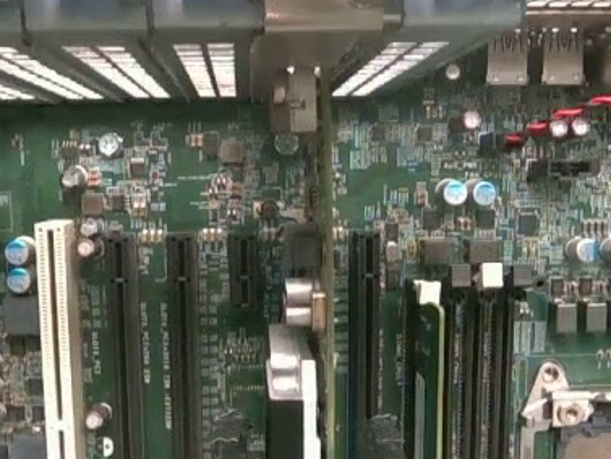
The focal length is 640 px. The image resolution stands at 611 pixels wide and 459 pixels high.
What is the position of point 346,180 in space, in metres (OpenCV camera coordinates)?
(0.013, -0.016, 0.218)

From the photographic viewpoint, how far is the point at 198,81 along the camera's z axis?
16.7 centimetres

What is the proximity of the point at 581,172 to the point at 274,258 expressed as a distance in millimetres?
105

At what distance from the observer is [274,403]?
14.9 cm

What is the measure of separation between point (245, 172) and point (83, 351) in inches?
3.25

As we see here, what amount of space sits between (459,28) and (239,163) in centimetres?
11.3

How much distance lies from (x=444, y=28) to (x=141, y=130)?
0.413ft

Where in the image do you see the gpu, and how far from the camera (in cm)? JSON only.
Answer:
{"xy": [295, 450], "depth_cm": 14.9}

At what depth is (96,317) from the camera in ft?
0.699

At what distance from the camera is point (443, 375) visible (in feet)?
0.676

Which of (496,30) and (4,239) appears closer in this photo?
(496,30)

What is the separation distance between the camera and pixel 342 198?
0.716 feet

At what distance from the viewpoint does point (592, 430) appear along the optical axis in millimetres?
232

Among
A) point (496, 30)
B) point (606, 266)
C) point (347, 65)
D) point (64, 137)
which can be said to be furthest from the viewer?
point (606, 266)

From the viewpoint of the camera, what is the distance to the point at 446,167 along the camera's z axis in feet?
0.724

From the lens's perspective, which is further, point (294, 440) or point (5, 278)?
point (5, 278)

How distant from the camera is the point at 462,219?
22.2cm

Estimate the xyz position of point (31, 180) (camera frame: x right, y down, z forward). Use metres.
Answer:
(-0.092, -0.016, 0.208)

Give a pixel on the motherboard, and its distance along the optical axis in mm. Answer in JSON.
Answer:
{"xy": [172, 195], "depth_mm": 213}
